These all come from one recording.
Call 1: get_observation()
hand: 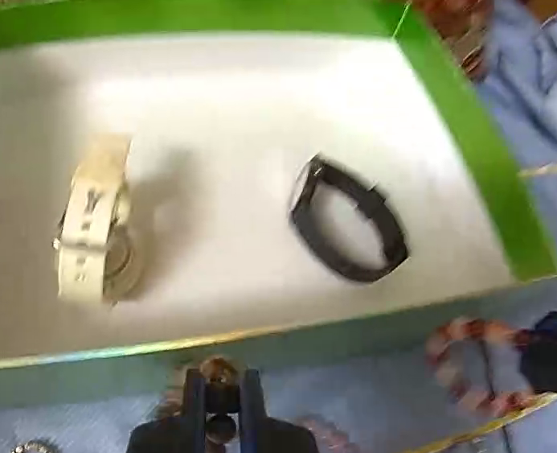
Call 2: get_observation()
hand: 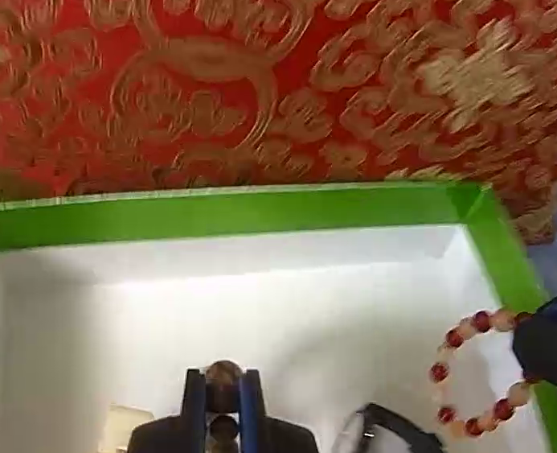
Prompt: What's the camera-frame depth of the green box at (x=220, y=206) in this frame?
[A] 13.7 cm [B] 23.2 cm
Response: B

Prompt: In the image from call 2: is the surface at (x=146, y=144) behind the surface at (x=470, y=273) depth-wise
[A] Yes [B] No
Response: B

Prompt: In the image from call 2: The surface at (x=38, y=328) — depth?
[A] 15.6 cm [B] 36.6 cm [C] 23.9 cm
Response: C

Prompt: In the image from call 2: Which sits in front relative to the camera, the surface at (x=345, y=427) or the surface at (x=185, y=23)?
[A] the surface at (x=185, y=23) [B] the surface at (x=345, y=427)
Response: A

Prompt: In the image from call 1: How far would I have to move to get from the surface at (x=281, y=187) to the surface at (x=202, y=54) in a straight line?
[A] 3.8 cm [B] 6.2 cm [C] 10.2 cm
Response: C

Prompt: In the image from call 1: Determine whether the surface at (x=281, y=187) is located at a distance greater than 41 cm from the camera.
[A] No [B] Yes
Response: A

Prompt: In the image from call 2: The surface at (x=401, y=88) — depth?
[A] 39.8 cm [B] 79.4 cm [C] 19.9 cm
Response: C

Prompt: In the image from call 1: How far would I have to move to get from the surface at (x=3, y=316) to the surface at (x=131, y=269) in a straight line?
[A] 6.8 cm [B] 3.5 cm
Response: A

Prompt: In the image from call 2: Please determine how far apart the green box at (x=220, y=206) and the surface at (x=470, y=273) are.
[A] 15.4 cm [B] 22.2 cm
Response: A

